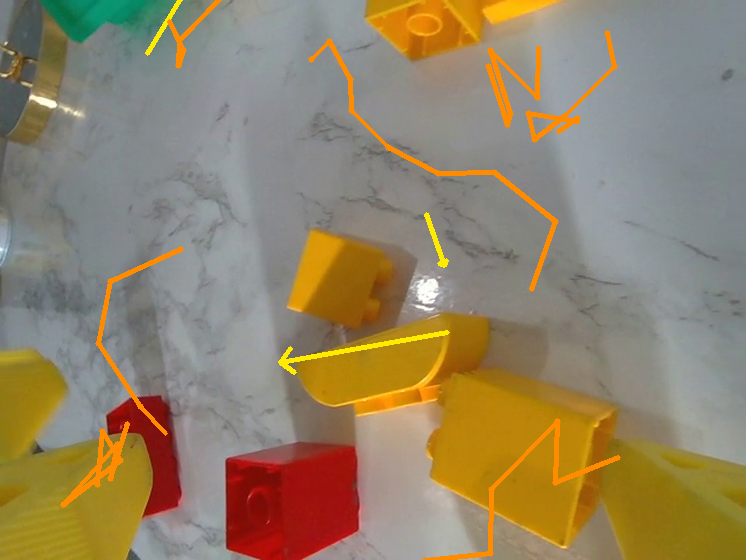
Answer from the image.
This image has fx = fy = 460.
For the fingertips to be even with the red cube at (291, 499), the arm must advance four centimetres.
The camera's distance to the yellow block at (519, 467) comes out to eleven centimetres.
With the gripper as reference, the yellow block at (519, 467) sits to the right.
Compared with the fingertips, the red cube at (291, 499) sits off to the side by three centimetres to the left.
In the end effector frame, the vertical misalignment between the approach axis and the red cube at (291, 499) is six centimetres down.
